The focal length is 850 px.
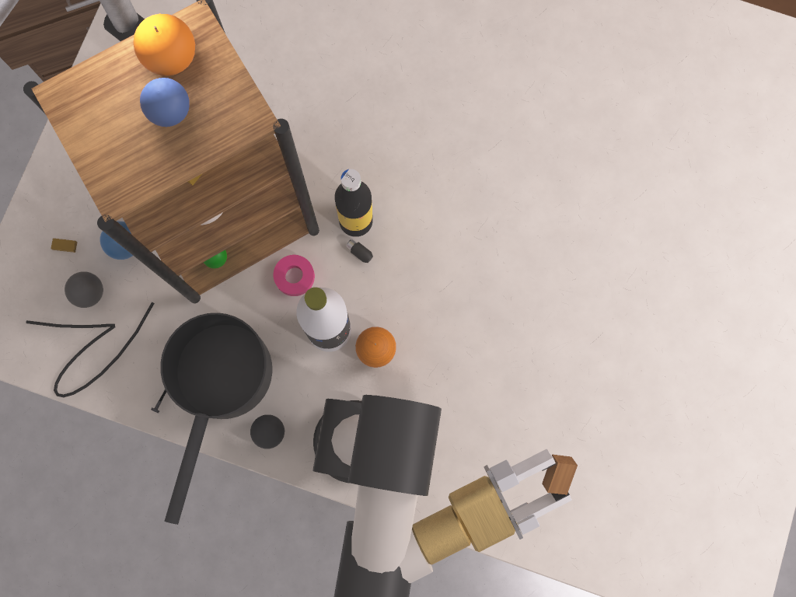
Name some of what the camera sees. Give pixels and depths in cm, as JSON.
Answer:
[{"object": "bottle", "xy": [354, 204], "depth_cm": 134.6}]

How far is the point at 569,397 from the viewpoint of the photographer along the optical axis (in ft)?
4.780

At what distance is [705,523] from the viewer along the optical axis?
1.421m

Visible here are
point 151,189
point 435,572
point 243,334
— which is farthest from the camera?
point 435,572

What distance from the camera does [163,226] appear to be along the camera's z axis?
3.833 feet

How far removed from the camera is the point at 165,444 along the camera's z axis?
7.730 ft

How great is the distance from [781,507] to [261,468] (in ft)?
2.880

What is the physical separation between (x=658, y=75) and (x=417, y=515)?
91.0cm

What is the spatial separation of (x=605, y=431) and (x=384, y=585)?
19.84 inches

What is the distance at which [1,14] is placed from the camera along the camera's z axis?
109.5 centimetres

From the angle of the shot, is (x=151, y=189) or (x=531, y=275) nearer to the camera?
(x=151, y=189)

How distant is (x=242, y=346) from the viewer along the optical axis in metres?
1.461

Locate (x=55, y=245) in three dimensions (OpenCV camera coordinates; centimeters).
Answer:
(-59.9, -9.3, 148.4)

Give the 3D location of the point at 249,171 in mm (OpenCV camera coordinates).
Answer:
(-207, -178, 1185)

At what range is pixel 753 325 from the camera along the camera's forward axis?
1.485 m

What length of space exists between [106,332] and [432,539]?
0.680 meters

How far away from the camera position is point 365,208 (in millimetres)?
1368

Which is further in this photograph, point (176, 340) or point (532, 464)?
point (176, 340)
